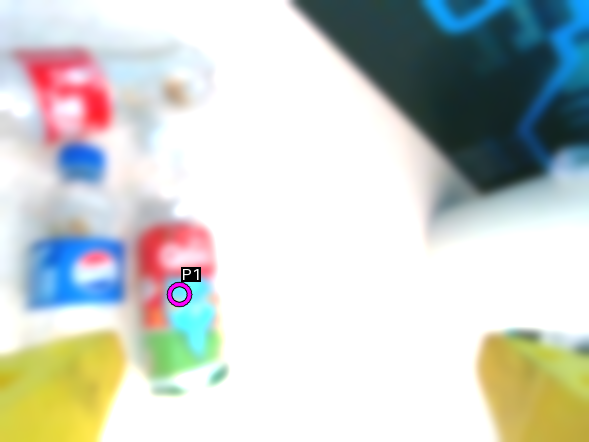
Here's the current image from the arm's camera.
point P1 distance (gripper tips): 7.3 inches
